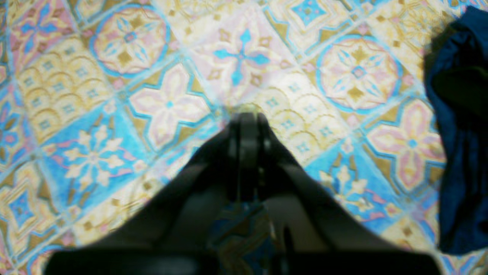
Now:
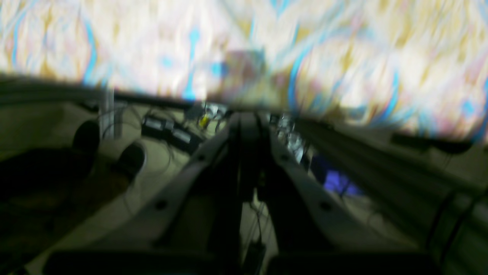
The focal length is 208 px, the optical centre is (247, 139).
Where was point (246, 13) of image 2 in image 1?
out of view
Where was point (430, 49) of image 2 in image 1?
out of view
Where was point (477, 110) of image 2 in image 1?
out of view
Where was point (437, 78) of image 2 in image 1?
out of view
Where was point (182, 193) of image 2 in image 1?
on the gripper
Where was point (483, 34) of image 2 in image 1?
out of view
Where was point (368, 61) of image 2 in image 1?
out of view
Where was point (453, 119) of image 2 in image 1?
out of view
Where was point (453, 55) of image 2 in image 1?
out of view
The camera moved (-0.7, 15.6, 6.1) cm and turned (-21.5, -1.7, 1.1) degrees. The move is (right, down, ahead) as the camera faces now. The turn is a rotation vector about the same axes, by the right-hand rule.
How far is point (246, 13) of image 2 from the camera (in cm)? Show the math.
Same point in image 1: out of view, so can't triangulate
Depth by eye ≈ 16.0 cm
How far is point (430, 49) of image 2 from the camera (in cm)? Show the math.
Same point in image 1: out of view, so can't triangulate
Depth by eye ≈ 15.6 cm
